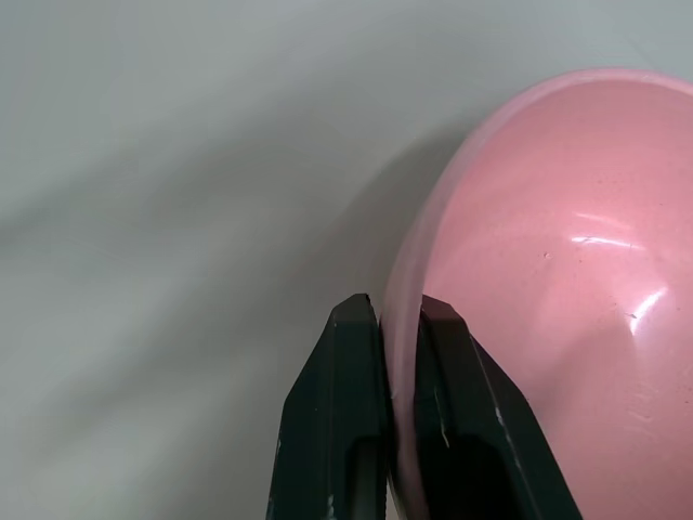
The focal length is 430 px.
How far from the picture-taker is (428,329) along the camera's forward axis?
72 mm

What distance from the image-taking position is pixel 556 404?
127 mm

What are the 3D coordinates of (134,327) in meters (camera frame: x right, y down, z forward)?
(-0.054, 0.018, 0.111)

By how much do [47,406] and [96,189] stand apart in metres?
0.058

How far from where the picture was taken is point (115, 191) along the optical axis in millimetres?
119

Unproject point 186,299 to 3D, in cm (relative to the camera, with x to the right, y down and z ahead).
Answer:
(-4.2, 1.1, 11.7)

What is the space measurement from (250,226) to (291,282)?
0.81 inches

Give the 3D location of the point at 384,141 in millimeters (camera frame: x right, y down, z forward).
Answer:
(15, -41, 148)

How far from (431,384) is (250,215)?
8.2 cm

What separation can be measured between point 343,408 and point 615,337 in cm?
11.2

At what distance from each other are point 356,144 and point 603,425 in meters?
0.117

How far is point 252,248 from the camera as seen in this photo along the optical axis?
125 millimetres

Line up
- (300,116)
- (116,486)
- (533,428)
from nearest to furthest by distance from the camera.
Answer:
(533,428), (116,486), (300,116)

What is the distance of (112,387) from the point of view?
0.106m

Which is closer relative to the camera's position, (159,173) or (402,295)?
(402,295)

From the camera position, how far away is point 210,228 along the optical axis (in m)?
0.124

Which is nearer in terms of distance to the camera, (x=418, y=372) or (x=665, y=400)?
(x=418, y=372)

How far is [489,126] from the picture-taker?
0.074 metres

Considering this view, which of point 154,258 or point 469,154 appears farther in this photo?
point 154,258

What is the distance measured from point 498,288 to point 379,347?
0.065 meters

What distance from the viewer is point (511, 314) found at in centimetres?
12.3

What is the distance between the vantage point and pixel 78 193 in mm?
116

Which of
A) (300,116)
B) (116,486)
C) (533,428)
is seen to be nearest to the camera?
(533,428)
